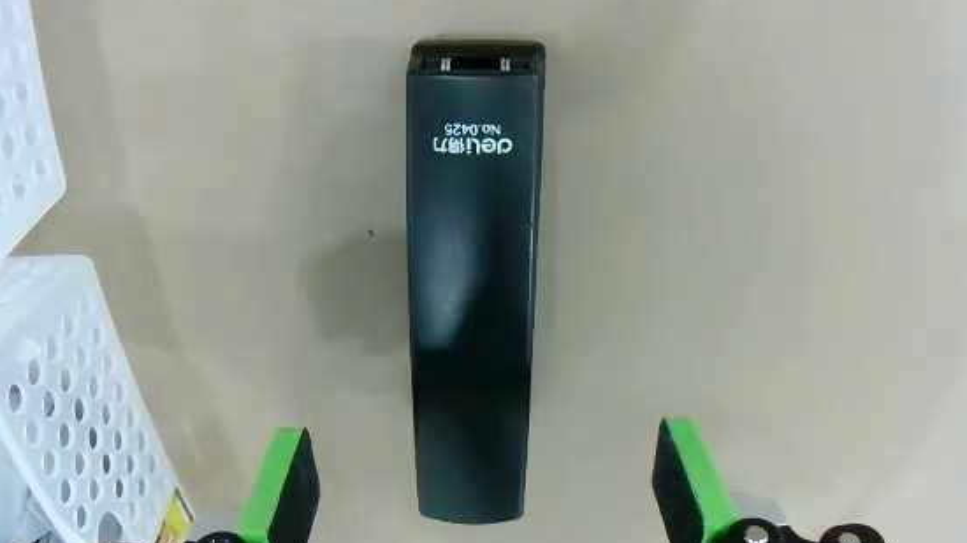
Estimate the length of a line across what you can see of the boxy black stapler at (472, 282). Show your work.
Physical size ≈ 2.7 cm
Opposite edges: (408, 282), (535, 282)
Size in the image = 535 - 408 = 127 px
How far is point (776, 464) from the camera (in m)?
0.219
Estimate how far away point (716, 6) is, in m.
0.145
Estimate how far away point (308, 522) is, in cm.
12.4
